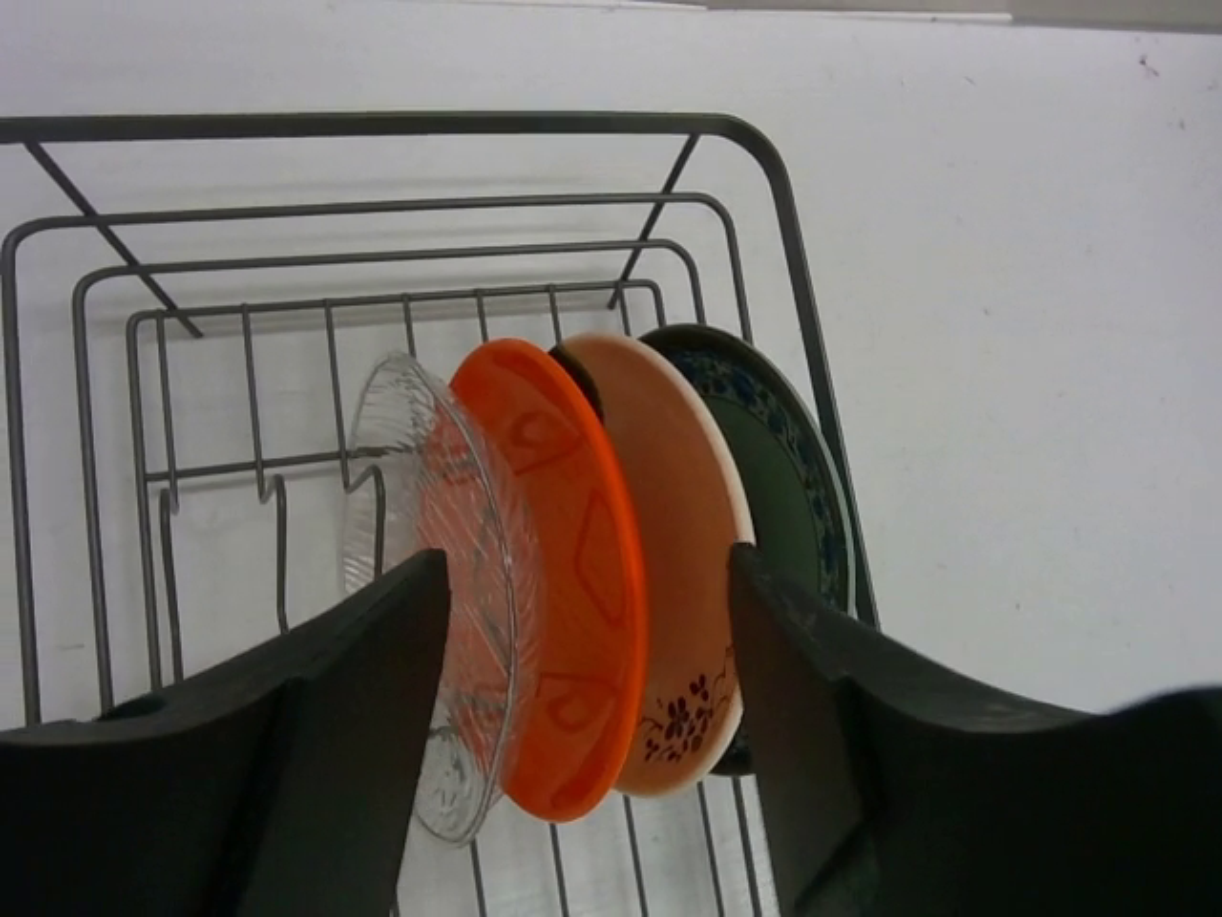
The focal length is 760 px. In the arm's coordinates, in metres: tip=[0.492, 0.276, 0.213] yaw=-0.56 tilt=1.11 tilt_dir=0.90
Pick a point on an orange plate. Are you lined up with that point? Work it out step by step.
Orange plate: at (524, 400)
Where the gripper would land if lowered straight down: (542, 585)
Offset right in the picture ~ -0.006 m
Offset up in the picture ~ 0.055 m
Picture right, in the arm's axes = (cos(yaw), sin(yaw)) = (cos(-0.56), sin(-0.56)) = (0.847, -0.531)
Picture up, in the arm's axes = (-sin(yaw), cos(yaw)) = (0.531, 0.847)
Move = offset right * picture right + offset up * picture up = -0.006 * (0.847, -0.531) + 0.055 * (0.531, 0.847) = (0.024, 0.050) m
New position = tip + move = (0.492, 0.276) + (0.024, 0.050) = (0.516, 0.326) m
Length of the move = sqrt(0.024**2 + 0.050**2) = 0.055 m
Lined up (within 0.02 m)? 0.055 >= 0.02, so no
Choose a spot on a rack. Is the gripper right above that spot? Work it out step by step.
Rack: at (163, 478)
Where the gripper would land if lowered straight down: (542, 585)
Offset right in the picture ~ -0.137 m
Offset up in the picture ~ 0.047 m
Picture right, in the arm's axes = (cos(yaw), sin(yaw)) = (cos(-0.56), sin(-0.56)) = (0.847, -0.531)
Picture up, in the arm's axes = (-sin(yaw), cos(yaw)) = (0.531, 0.847)
Move = offset right * picture right + offset up * picture up = -0.137 * (0.847, -0.531) + 0.047 * (0.531, 0.847) = (-0.091, 0.113) m
New position = tip + move = (0.492, 0.276) + (-0.091, 0.113) = (0.401, 0.389) m
Length of the move = sqrt((-0.091)**2 + 0.113**2) = 0.145 m
Lined up (within 0.02 m)? 0.145 >= 0.02, so no
